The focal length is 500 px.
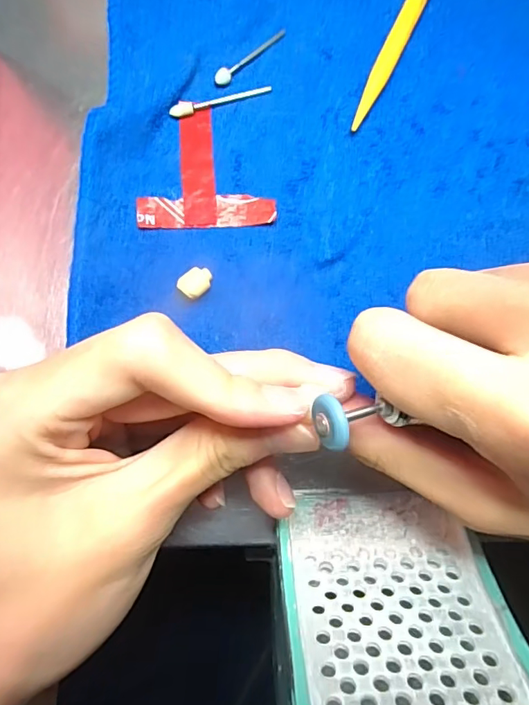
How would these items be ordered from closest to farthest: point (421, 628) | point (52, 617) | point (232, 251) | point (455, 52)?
point (52, 617)
point (421, 628)
point (232, 251)
point (455, 52)

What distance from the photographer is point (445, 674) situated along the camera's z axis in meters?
0.149

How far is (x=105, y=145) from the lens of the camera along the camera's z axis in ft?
0.695

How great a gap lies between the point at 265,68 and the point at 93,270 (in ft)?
0.398

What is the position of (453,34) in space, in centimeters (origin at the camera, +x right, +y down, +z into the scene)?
(9.0, -15.1, 23.8)

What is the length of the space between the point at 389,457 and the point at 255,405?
43 mm

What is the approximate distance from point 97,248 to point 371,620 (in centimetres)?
17.6

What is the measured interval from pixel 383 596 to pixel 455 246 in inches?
5.67

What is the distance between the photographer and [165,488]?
13.9 cm

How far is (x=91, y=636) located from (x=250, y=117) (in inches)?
8.19

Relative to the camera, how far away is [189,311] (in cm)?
20.9

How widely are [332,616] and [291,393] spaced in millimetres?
85

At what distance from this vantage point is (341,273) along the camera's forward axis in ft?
0.705

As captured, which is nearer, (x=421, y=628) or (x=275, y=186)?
(x=421, y=628)

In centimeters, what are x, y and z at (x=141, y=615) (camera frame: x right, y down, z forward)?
(-9.1, 19.4, 37.1)

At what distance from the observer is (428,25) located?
0.237m

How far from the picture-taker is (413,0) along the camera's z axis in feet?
0.771

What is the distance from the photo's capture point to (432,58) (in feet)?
0.771

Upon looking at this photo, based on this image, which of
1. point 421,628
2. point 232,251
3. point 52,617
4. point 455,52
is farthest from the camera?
point 455,52

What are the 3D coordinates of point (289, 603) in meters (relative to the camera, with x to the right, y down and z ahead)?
(0.008, 0.083, 0.166)

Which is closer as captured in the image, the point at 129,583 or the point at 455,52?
the point at 129,583

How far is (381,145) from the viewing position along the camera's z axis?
8.87 inches

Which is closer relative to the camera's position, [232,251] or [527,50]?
[232,251]
